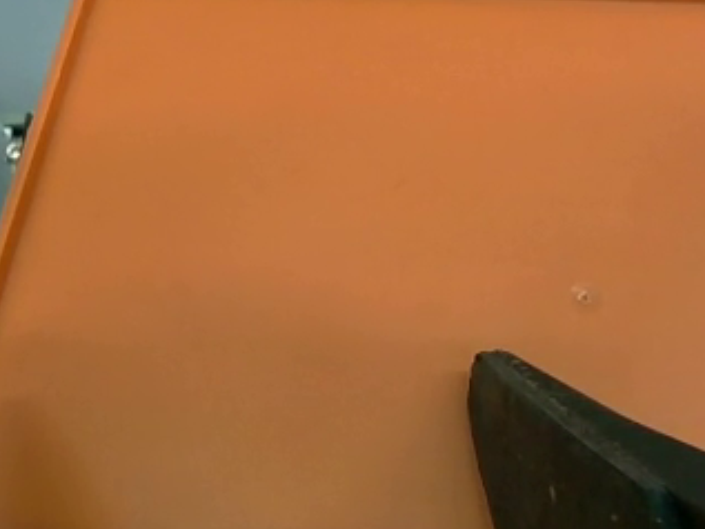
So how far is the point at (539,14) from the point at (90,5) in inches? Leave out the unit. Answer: 4
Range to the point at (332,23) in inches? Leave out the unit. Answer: 7
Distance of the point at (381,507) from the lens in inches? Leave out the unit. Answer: 6
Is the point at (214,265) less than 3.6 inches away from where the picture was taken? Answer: No.
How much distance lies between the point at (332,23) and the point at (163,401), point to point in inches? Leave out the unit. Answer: 3
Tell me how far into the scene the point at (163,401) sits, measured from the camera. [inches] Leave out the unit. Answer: 6
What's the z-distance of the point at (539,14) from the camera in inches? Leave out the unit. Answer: 7
